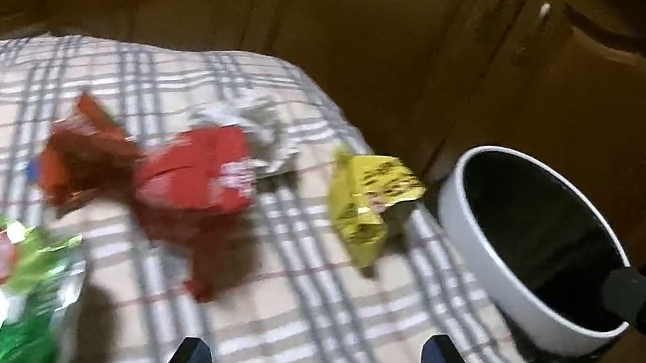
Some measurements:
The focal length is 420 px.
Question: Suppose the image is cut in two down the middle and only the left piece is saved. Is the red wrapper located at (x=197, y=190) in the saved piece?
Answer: Yes

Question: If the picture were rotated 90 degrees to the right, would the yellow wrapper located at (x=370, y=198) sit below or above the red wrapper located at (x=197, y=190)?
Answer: Below

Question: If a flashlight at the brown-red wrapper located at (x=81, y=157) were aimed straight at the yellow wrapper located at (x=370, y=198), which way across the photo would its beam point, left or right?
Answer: Right

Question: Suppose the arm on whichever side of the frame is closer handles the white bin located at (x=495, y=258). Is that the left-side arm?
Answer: No

